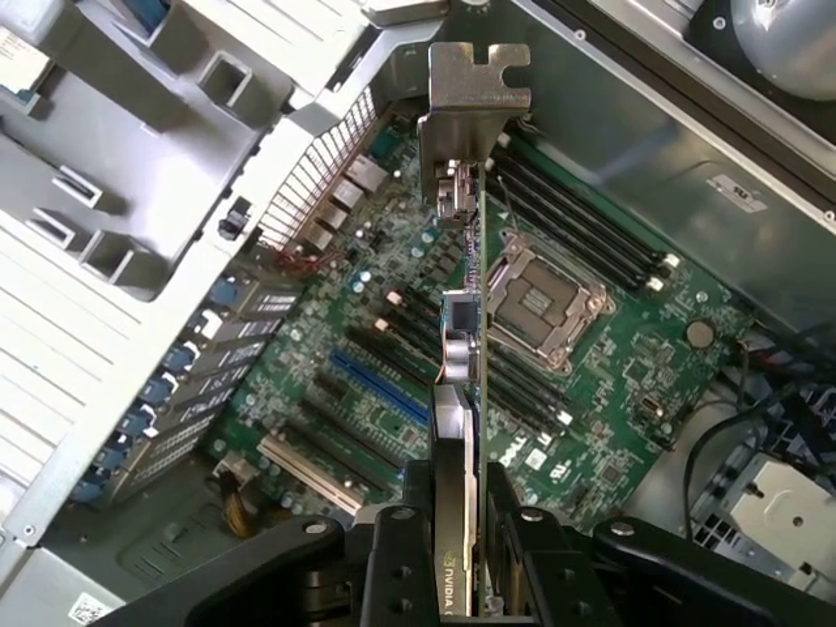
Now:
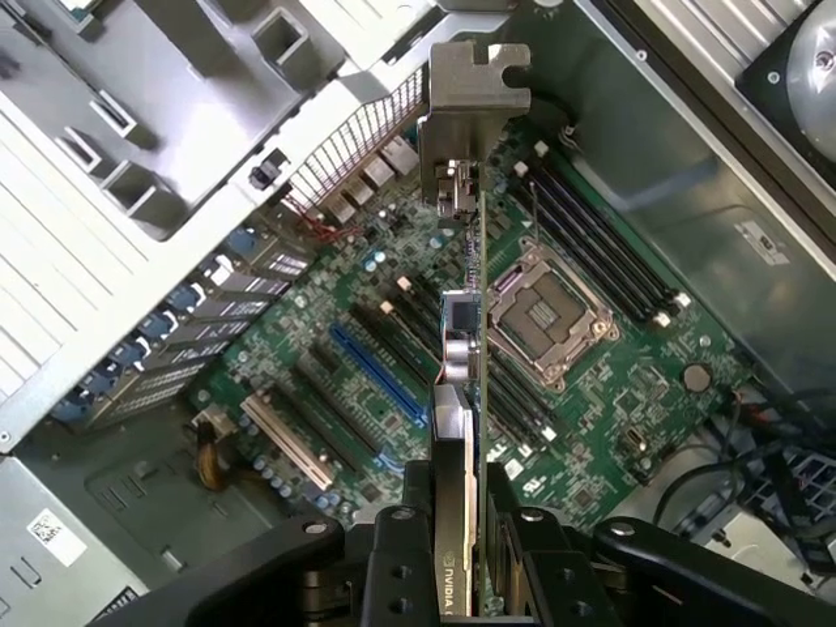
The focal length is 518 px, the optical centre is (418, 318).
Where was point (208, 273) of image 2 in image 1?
[198, 329]
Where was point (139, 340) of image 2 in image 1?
[143, 408]
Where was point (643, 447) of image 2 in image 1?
[660, 412]
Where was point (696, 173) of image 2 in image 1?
[659, 137]
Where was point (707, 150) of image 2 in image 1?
[664, 115]
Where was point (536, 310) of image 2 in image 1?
[529, 298]
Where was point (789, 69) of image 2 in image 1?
[734, 12]
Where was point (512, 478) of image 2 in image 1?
[537, 468]
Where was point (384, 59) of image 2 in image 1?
[328, 87]
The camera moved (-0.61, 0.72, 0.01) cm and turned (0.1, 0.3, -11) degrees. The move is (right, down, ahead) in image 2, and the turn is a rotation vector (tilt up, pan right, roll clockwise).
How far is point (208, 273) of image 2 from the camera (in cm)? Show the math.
Same point in image 1: (198, 329)
Lens distortion: small
With the camera's turn undone = (198, 329) rotated by (-0.1, -0.3, 11) degrees = (197, 287)
Shift in y = 287 − 273 = 14 px
Pixels from centre = 287 − 318 = -31 px
Depth = (focal length × move down − pixels from centre × move ahead) ÷ shift = (518 × 0.72 − (-31) × 0.01) ÷ 14 = (372.96 − (-0.31)) ÷ 14 = 373.27 ÷ 14 = 26.7 cm
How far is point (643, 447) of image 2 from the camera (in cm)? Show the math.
Same point in image 1: (660, 412)
Lens distortion: small
With the camera's turn undone = (660, 412) rotated by (-0.1, -0.3, 11) degrees = (634, 457)
Shift in y = 457 − 447 = 10 px
Pixels from centre = 457 − 318 = 139 px
Depth = (focal length × move down − pixels from centre × move ahead) ÷ shift = (518 × 0.72 − 139 × 0.01) ÷ 10 = (372.96 − 1.39) ÷ 10 = 371.57 ÷ 10 = 37.2 cm
